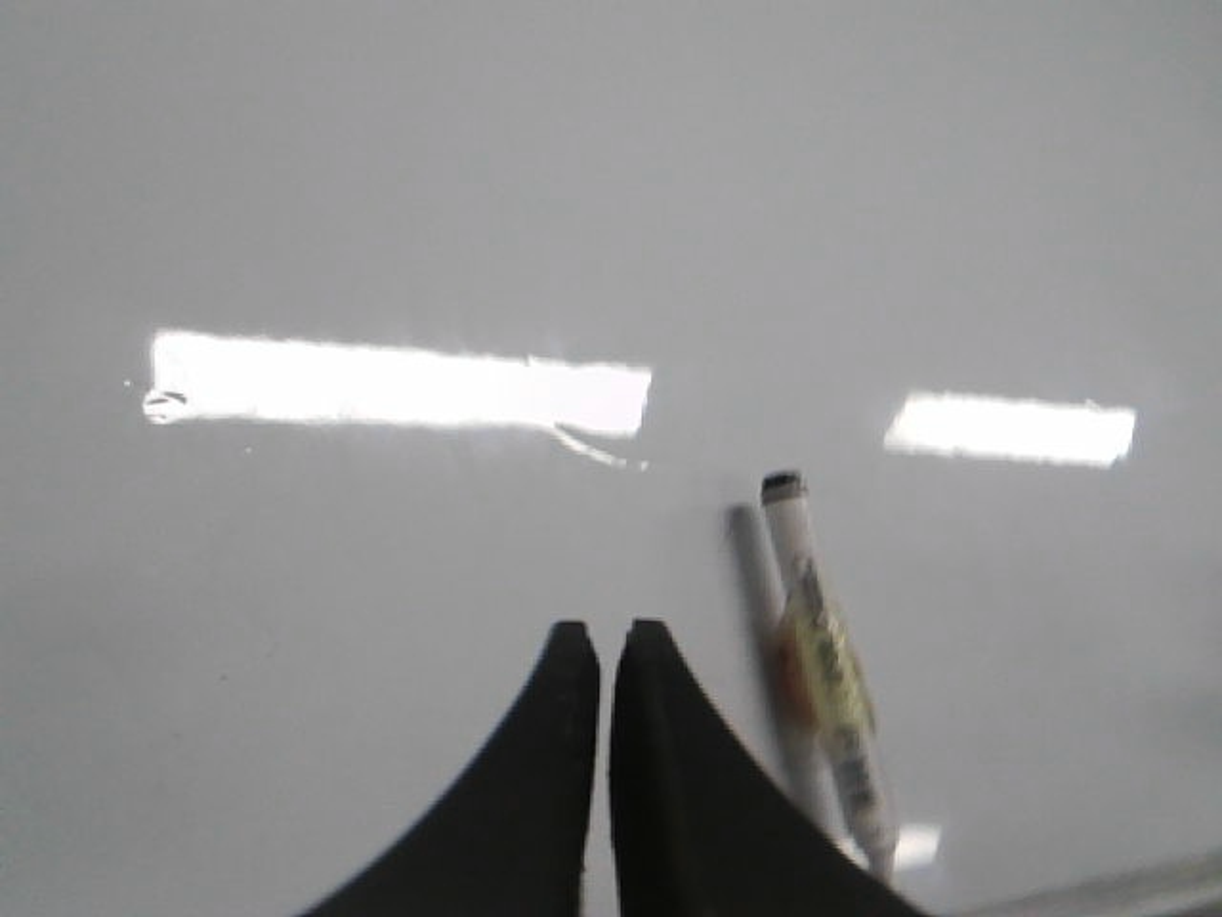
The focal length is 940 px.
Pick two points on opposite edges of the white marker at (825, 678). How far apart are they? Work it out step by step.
Actual size: about 2.4 cm
Opposite edges: (790, 689), (859, 668)
Size in pixels = sqrt((859 - 790)^2 + (689 - 668)^2) = 72 px
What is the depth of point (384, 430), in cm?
26.8
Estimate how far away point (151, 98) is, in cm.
27.1
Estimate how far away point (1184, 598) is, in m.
0.441
